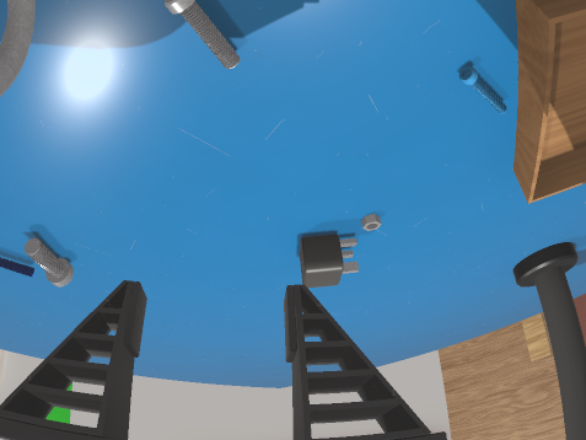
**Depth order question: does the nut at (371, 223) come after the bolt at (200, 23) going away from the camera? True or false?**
true

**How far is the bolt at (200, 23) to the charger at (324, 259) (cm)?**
20.5 cm

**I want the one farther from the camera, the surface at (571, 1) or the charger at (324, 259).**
the charger at (324, 259)

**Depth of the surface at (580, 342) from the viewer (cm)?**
37.0 cm

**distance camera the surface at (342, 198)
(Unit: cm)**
27.8 cm

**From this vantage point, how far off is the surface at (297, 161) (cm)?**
23.7 cm

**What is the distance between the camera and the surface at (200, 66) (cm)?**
16.9 cm

